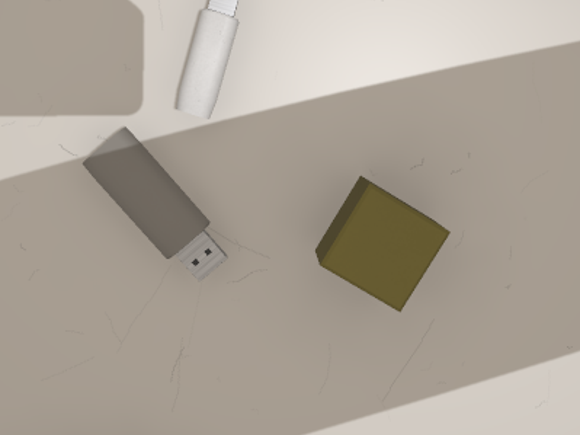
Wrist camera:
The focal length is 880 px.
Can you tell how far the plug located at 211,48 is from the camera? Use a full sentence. The range from the camera to the plug located at 211,48 is 27.2 cm.
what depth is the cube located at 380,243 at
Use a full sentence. Along the camera's viewing axis, the cube located at 380,243 is 26.2 cm out.
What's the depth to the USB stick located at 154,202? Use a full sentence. The camera is separated from the USB stick located at 154,202 by 27.9 cm.
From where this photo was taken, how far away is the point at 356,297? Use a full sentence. Relative to the camera, the point at 356,297 sits at a depth of 29.4 cm.
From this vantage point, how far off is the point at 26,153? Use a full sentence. The point at 26,153 appears at a camera distance of 28.5 cm.
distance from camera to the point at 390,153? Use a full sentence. From the look of it, the point at 390,153 is 28.8 cm from the camera.
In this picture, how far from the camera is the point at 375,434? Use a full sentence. From the look of it, the point at 375,434 is 30.0 cm from the camera.
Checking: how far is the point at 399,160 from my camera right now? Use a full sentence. The distance from the camera to the point at 399,160 is 28.8 cm.
